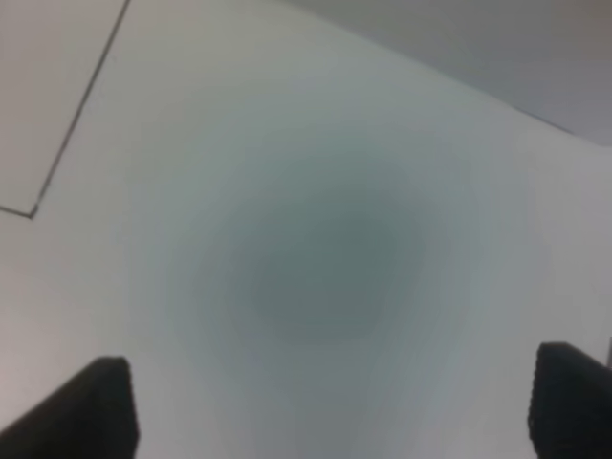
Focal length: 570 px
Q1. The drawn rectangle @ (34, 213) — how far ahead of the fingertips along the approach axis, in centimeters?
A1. In the gripper's forward direction, the gap from the tips to the drawn rectangle @ (34, 213) measures 26.5 cm.

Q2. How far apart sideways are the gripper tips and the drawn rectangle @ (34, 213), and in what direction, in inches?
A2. Lining my fingers up with the drawn rectangle @ (34, 213) takes a sideways move of 7.2 in left.

